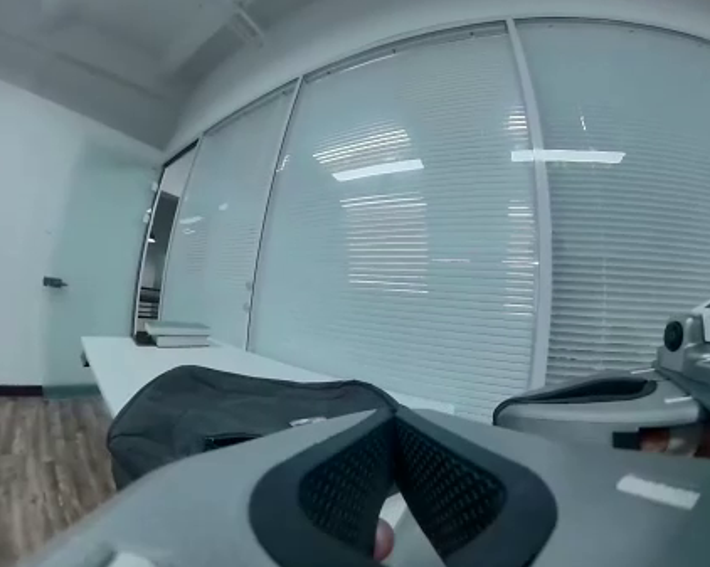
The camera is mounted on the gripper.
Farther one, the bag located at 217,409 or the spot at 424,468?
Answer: The bag located at 217,409 lies farther out.
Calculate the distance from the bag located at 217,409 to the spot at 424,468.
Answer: Roughly 427 millimeters.
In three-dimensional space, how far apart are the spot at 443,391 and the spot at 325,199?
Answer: Just about 830 millimeters.
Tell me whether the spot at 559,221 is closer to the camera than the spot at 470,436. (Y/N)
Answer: N.
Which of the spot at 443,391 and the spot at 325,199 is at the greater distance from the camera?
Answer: The spot at 325,199 is farther.
